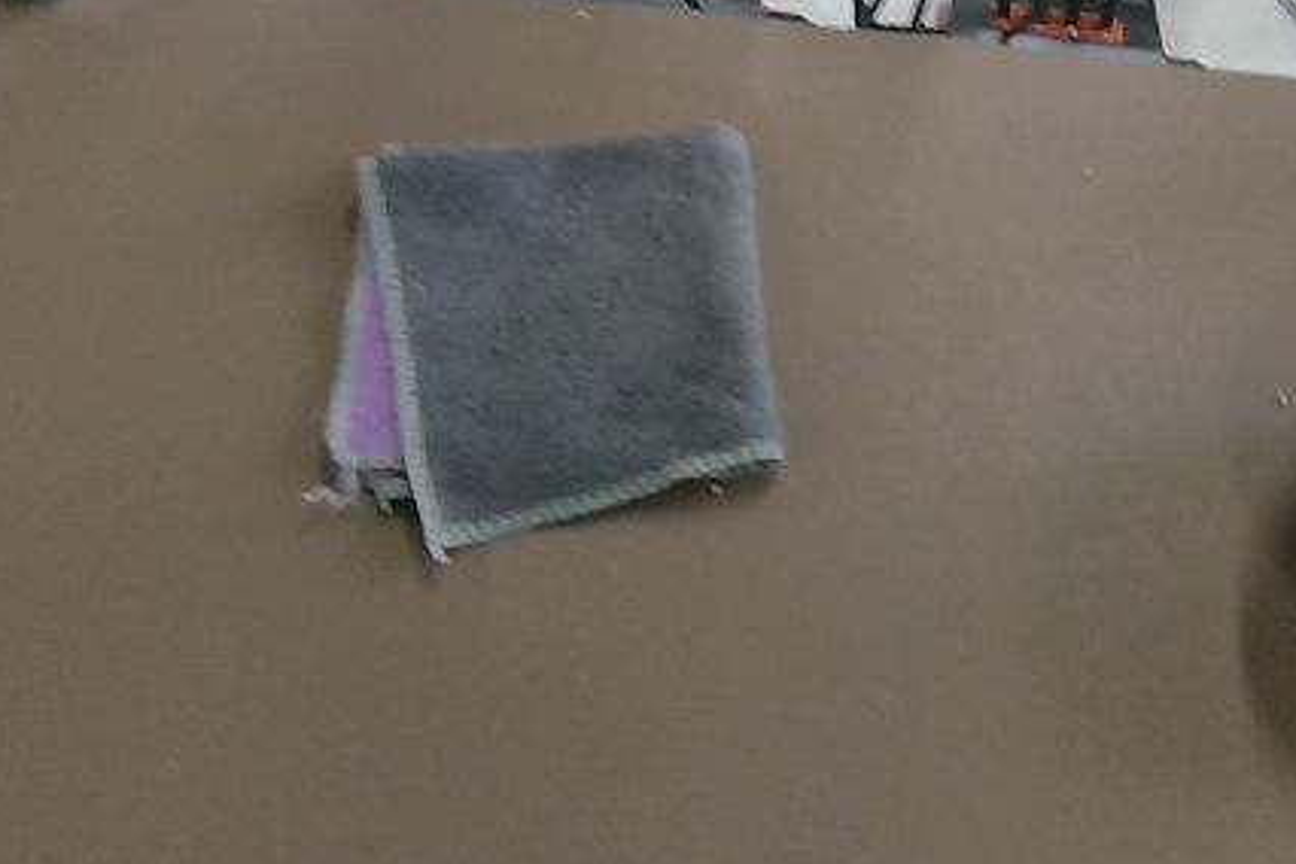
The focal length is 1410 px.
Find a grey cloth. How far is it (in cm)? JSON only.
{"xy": [570, 281], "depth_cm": 43.5}
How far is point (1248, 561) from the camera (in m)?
0.42
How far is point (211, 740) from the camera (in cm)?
37.5
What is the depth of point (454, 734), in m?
0.38
